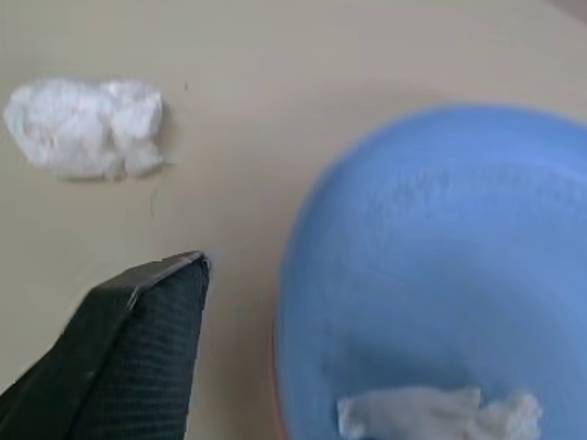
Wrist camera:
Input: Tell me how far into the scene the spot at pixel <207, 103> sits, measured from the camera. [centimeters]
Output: 21.9
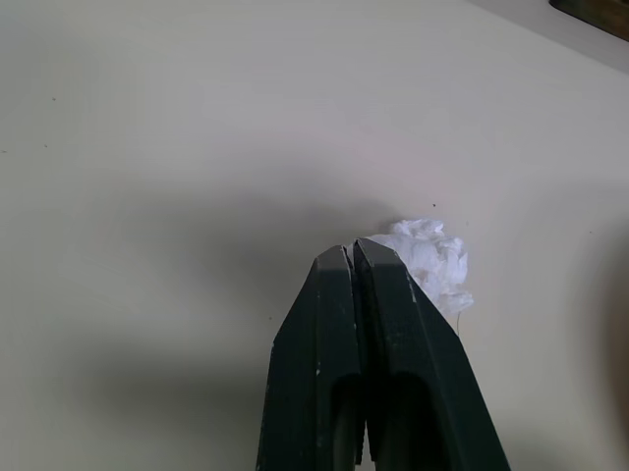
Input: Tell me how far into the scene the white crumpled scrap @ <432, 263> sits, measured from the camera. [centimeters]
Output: 11.4
